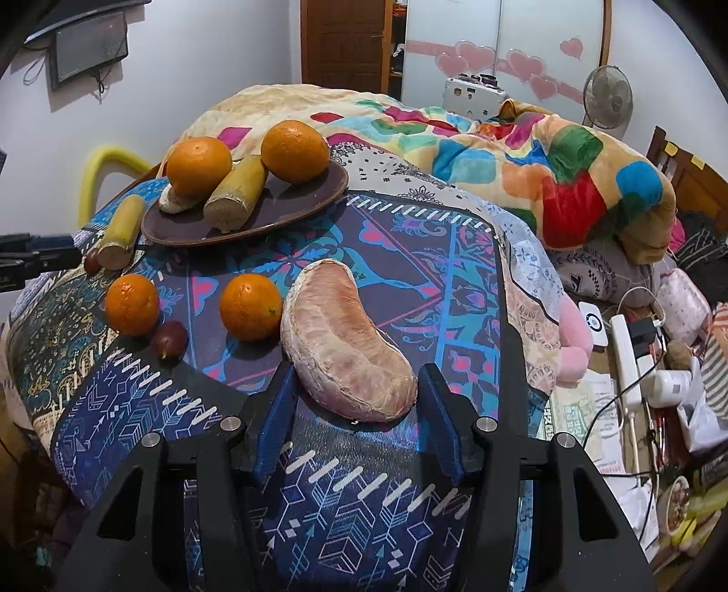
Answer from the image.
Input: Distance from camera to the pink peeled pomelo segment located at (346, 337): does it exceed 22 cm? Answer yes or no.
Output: no
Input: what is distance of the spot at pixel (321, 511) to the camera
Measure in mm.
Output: 84 mm
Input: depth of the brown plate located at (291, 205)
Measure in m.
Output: 0.223 m
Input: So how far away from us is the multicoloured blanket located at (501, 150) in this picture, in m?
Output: 0.488 m
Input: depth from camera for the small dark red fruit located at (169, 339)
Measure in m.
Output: 0.119 m
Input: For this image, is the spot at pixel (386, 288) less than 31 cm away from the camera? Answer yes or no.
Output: yes
